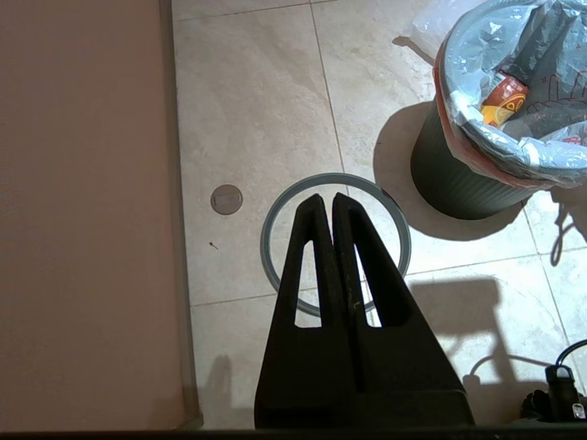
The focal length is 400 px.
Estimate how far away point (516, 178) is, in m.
0.444
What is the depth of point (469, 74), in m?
0.483
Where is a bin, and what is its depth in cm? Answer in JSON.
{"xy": [443, 176], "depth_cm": 60.6}
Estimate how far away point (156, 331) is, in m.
0.515
